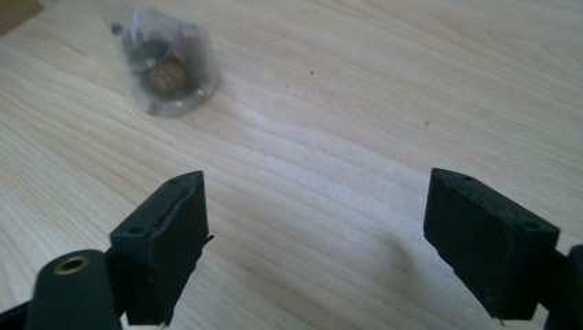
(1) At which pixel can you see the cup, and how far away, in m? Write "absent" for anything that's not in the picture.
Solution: x=168, y=65, 0.14 metres
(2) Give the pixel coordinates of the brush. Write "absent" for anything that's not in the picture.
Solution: absent
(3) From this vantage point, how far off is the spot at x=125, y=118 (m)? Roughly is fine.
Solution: About 0.15 metres.
